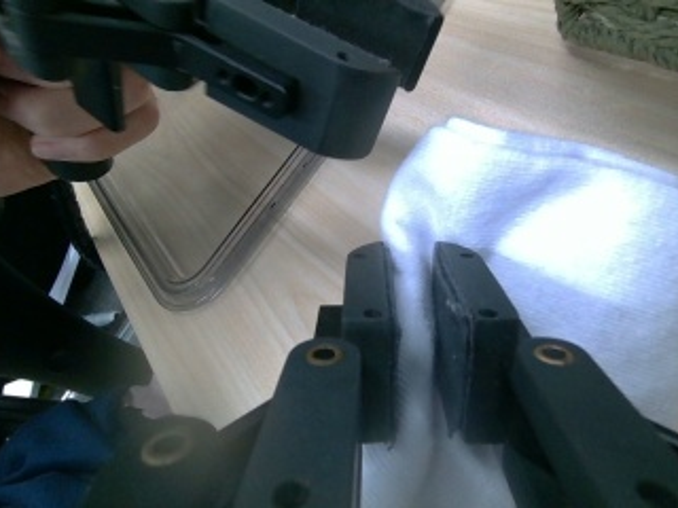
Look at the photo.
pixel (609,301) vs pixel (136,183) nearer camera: Pixel (609,301)
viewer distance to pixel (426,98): 17 cm
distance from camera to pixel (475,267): 9 cm
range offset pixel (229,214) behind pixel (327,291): 5 cm
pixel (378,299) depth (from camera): 8 cm
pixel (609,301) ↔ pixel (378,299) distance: 4 cm
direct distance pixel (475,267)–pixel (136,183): 24 cm
